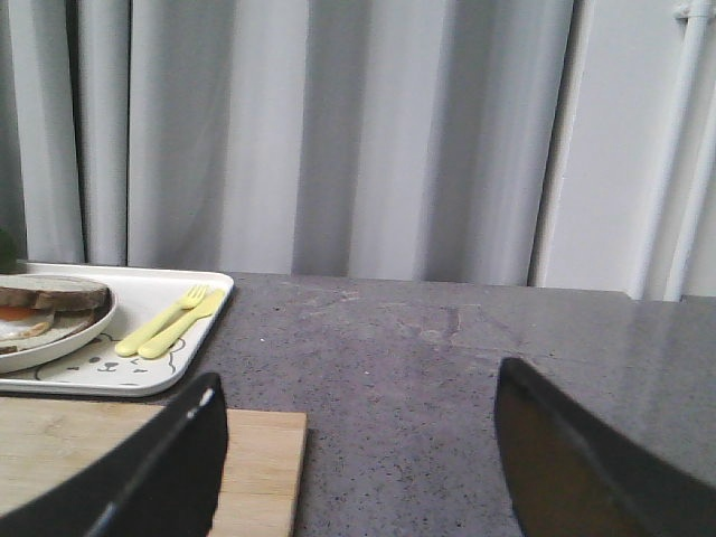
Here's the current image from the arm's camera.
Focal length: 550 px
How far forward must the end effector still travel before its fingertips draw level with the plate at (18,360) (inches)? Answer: 11.7 in
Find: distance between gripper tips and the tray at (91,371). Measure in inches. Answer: 17.1 in
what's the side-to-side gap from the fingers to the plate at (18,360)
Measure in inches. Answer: 11.1 in to the left
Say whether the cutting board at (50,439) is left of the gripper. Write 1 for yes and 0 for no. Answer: 1
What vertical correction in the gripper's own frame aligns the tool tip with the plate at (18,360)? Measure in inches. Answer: 6.7 in down
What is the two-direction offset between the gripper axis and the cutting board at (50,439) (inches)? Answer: 8.2 in to the left; 6.9 in down
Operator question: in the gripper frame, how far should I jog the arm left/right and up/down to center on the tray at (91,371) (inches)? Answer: 9.1 in to the left; 7.5 in down
